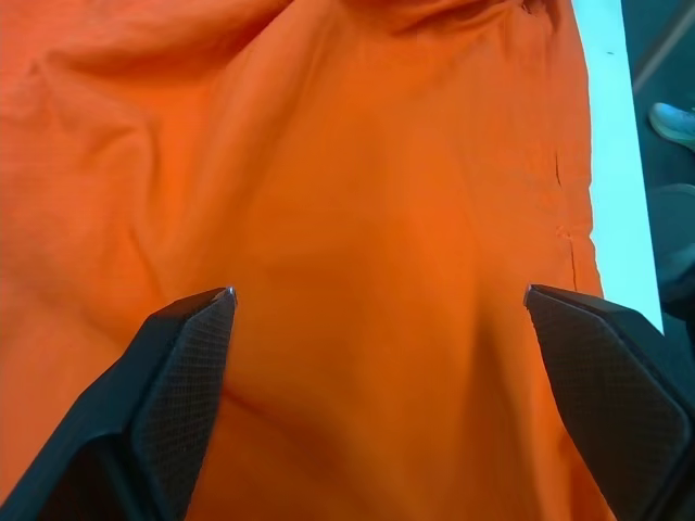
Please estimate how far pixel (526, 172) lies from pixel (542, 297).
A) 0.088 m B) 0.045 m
A
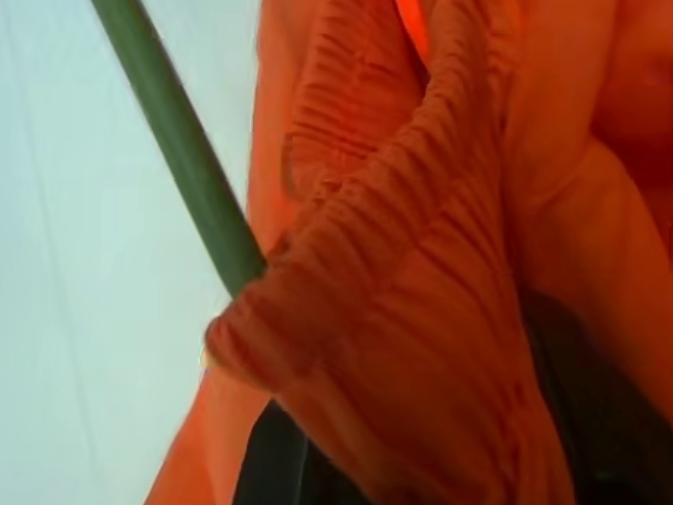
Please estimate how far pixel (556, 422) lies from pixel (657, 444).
0.011 m
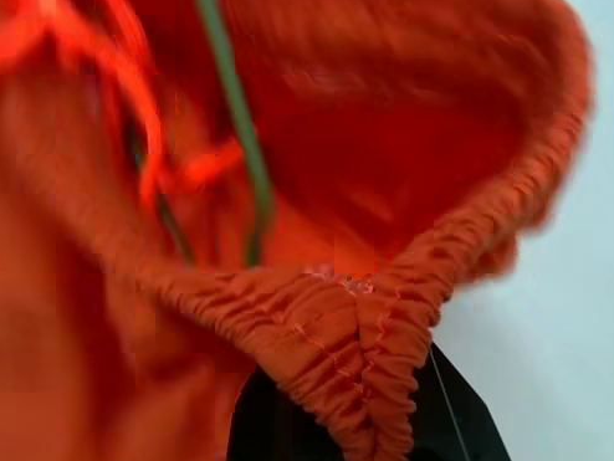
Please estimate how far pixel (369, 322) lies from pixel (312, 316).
0.007 m
